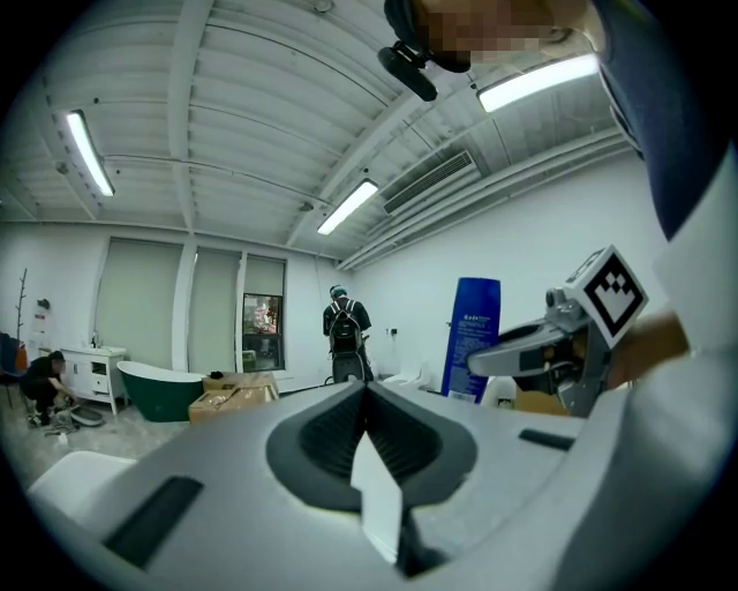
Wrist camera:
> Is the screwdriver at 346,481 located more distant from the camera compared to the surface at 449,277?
not in frame
